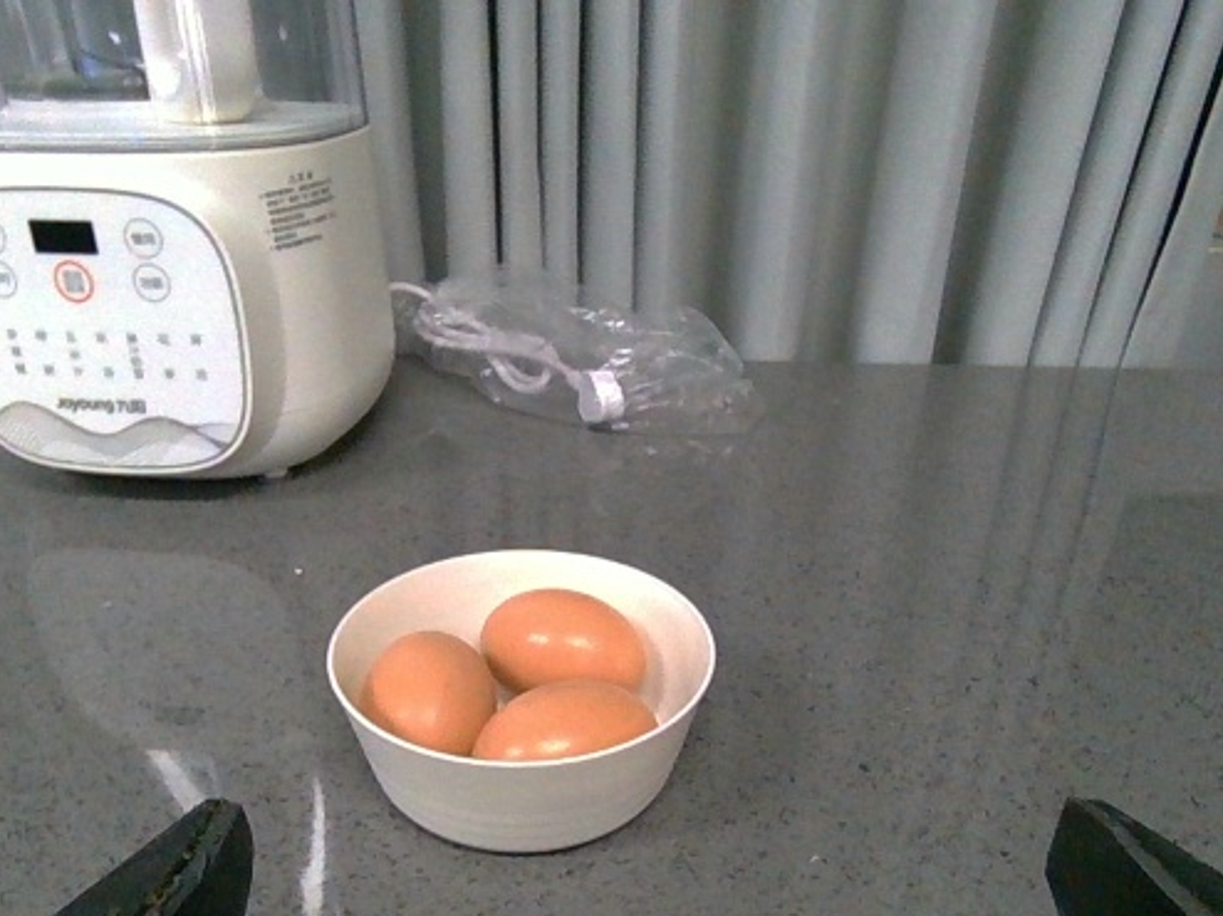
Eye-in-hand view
Judging from the image, the egg at (563, 719) is about 4.9 cm long.
